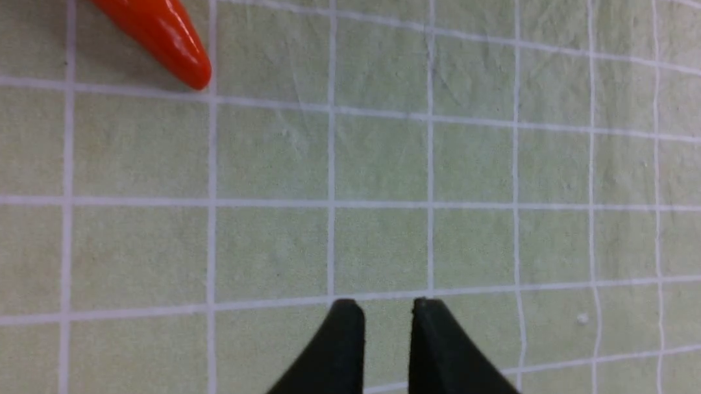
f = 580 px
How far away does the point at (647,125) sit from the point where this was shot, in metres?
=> 0.315
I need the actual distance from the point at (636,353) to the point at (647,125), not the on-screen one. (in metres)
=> 0.123
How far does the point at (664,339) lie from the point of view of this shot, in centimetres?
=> 31.5
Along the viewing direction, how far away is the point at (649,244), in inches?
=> 12.3
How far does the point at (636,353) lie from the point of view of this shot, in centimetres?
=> 30.7
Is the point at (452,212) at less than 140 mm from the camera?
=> No.
